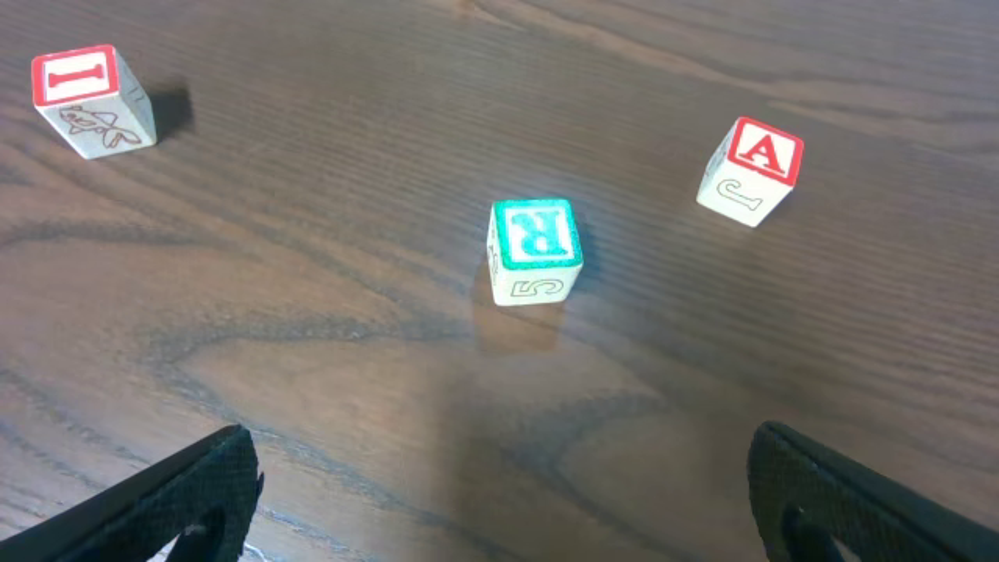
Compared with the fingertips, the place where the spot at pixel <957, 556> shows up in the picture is lower.
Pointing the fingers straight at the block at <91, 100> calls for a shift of 16cm left and 5cm up.
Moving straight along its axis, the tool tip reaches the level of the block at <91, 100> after 13cm.
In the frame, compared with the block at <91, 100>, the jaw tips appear lower.
